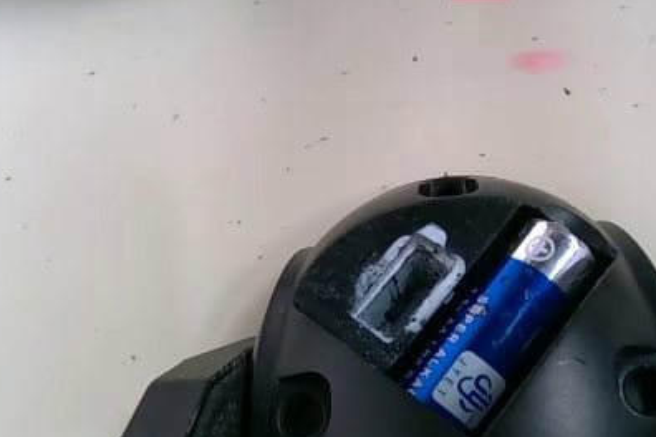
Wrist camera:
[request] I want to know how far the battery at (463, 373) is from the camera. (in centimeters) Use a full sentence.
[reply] The range from the camera to the battery at (463, 373) is 7.9 cm.
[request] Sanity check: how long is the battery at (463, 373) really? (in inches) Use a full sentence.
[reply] Taking its longest dimension, the battery at (463, 373) measures about 1.1 in.
